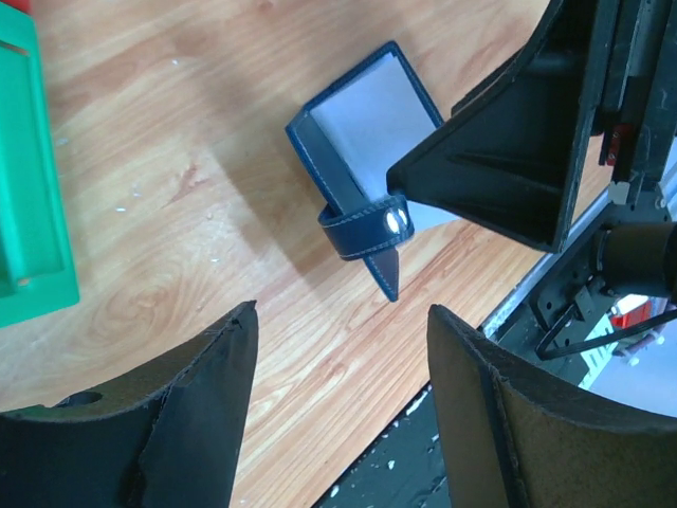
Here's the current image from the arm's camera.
- What's the range from the camera to the point at column 632, row 409 in mm? Leave out the unit.
= 72
- Distance of the point at column 131, row 347 from the lens in mm? Leave out the unit.
= 236
- Tell me the distance from the camera to the point at column 12, row 51. Report lengths in mm. Leave out the unit.
= 179
- Find the real distance, not the image one, between the point at column 376, row 357 and the point at column 632, row 409. Report lengths in mm. Leave out the unit.
= 239
- For this image, is the camera closer to the point at column 131, row 403 or not, when compared with the point at column 376, row 357? (yes/no)
= Yes.
- How far is the point at column 51, row 210 away from the point at column 131, row 403 in mm? Leave out the unit.
= 153
- What's the depth of the point at column 73, row 57 in this frame in mm? Leave out the unit.
= 221
